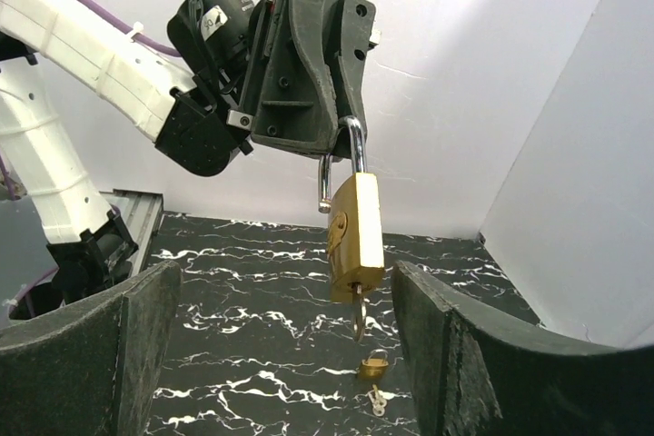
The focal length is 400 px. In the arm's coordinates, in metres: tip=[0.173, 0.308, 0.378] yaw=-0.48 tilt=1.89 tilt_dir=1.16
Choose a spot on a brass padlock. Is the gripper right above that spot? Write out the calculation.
Brass padlock: at (355, 241)
Spot straight below the gripper: below the image
Gap right in the image: about 0.022 m
Gap up in the image: about -0.002 m
Image right, in the arm's axes = (cos(yaw), sin(yaw)) = (cos(-0.48), sin(-0.48)) = (0.887, -0.462)
Image up, in the arm's axes = (-sin(yaw), cos(yaw)) = (0.462, 0.887)
Move = gap right * image right + gap up * image up = 0.022 * (0.887, -0.462) + (-0.002) * (0.462, 0.887) = (0.019, -0.012) m
New position = tip + move = (0.173, 0.308) + (0.019, -0.012) = (0.192, 0.296) m
Length of the move = sqrt(0.019^2 + (-0.012)^2) = 0.022 m
Lined up (within 0.02 m)? 0.022 >= 0.02, so no
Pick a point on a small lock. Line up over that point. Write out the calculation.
Small lock: at (371, 365)
Spot straight below the gripper: below the image
Gap right in the image: about 0.165 m
Gap up in the image: about 0.228 m
Image right, in the arm's axes = (cos(yaw), sin(yaw)) = (cos(-0.48), sin(-0.48)) = (0.887, -0.462)
Image up, in the arm's axes = (-sin(yaw), cos(yaw)) = (0.462, 0.887)
Move = gap right * image right + gap up * image up = 0.165 * (0.887, -0.462) + 0.228 * (0.462, 0.887) = (0.252, 0.126) m
New position = tip + move = (0.173, 0.308) + (0.252, 0.126) = (0.425, 0.434) m
Length of the move = sqrt(0.252^2 + 0.126^2) = 0.282 m
Lined up before moving (within 0.02 m)? 0.282 >= 0.02, so no
